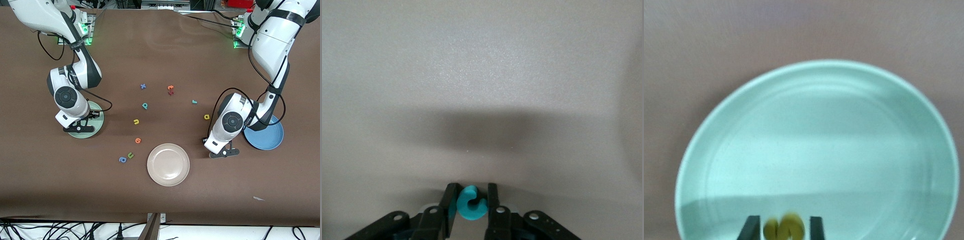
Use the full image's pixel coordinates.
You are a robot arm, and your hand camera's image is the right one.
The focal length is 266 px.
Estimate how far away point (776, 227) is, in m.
0.174
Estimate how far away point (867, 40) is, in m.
0.183
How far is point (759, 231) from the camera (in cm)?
16.3
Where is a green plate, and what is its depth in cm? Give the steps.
Location: (816, 141)
Edge pixels: (675, 208), (954, 147)
Apparent span = √((954 - 675)² + (208 - 147)²) = 286 px
Actual span ≈ 19.1 cm
Depth = focal length × actual span / apparent span = 266 × 19.1 / 286 = 17.8 cm
